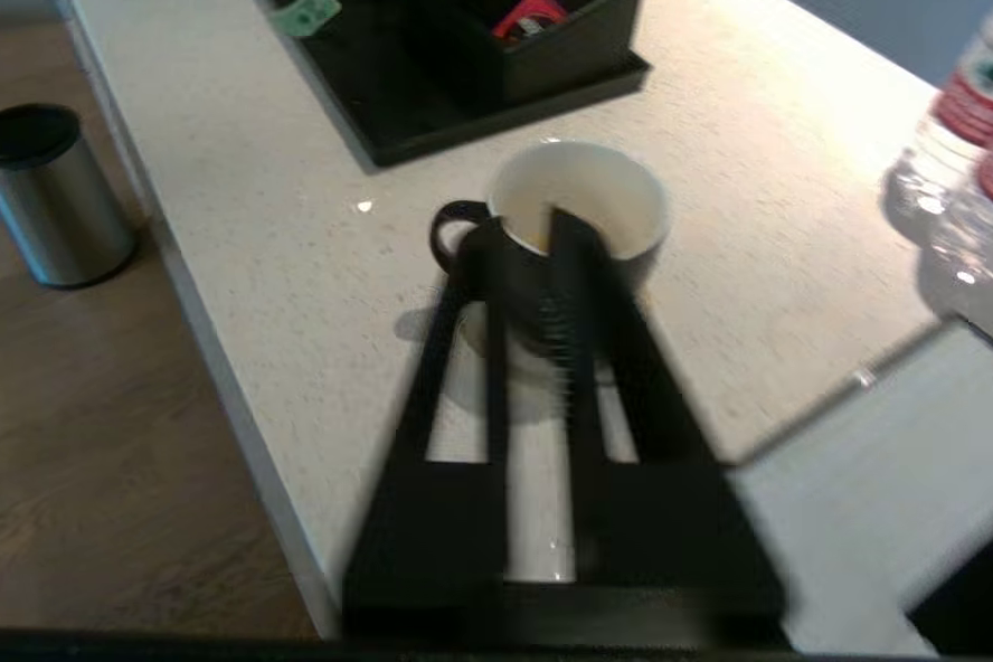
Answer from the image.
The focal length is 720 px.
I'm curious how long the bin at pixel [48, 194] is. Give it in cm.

38.2 cm

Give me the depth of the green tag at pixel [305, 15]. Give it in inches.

24.5 in

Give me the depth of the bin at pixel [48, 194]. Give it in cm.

135.3 cm

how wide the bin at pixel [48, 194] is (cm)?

20.6 cm

